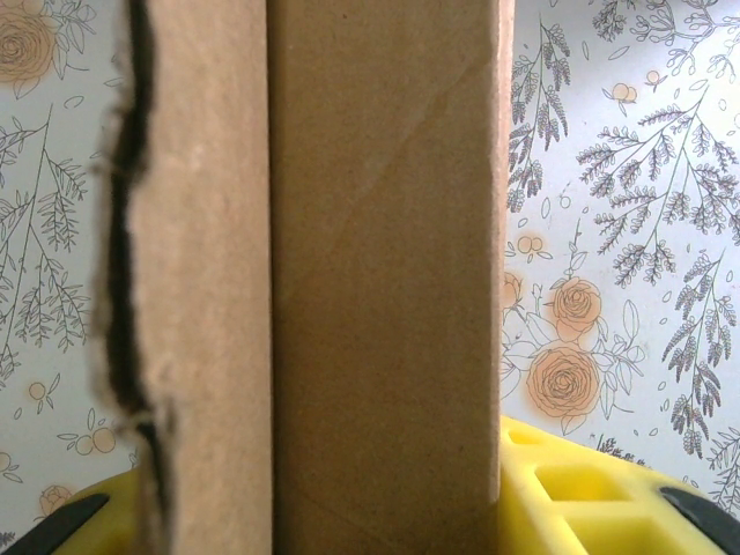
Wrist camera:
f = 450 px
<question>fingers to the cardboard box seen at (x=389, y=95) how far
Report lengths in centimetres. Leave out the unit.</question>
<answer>6.7</answer>
